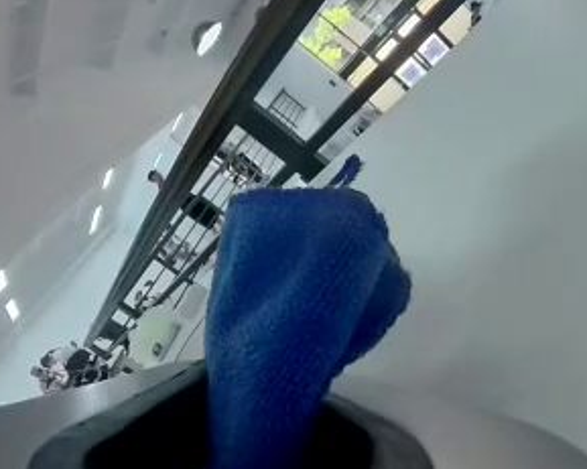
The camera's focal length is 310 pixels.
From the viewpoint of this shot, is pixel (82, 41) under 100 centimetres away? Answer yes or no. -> No.
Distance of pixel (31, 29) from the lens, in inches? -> The camera is 80.8 inches from pixel (31, 29).
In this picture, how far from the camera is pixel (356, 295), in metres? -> It's roughly 0.083 metres from the lens.
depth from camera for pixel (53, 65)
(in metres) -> I'd say 2.607 metres.
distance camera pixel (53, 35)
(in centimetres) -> Somewhere near 235.1 centimetres.
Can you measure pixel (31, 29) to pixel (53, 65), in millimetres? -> roughly 587 millimetres
